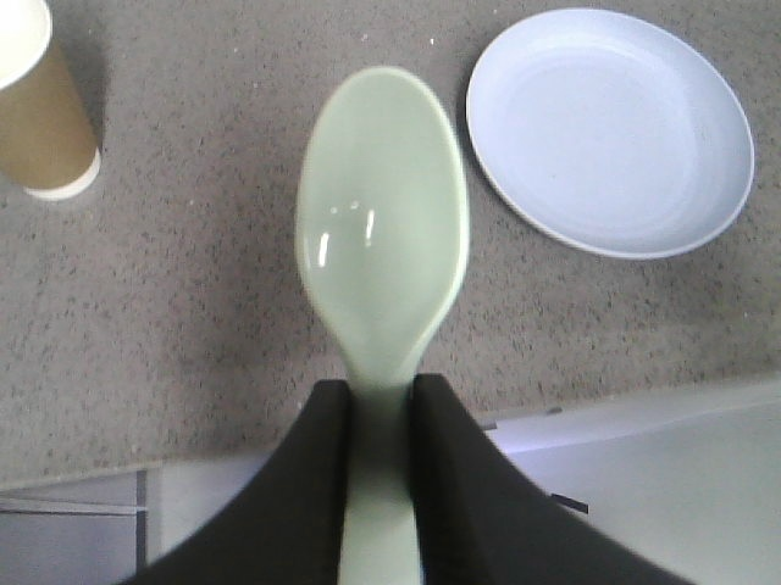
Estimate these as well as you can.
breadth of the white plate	9 in
